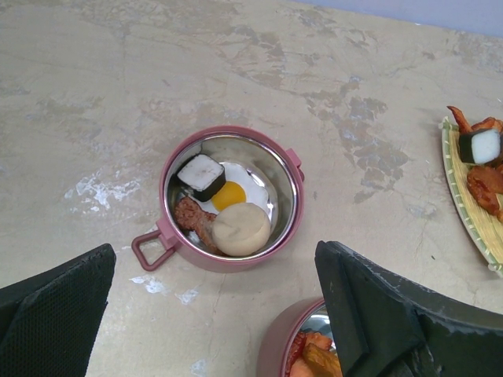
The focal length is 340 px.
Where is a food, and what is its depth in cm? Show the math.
Pixel: (242, 224)
Edges: (212, 229), (269, 229)
Size in pixels = 269 - 212 = 57 px
Actual size ≈ 5.6 cm
Distance from the camera = focal length · actual size / size in pixels = 340 · 5.6 / 57 = 33.4 cm
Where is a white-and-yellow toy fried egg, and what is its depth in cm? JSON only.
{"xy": [240, 192], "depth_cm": 38.7}
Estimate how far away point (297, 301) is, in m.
0.37
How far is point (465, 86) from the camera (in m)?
0.55
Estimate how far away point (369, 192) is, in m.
0.44
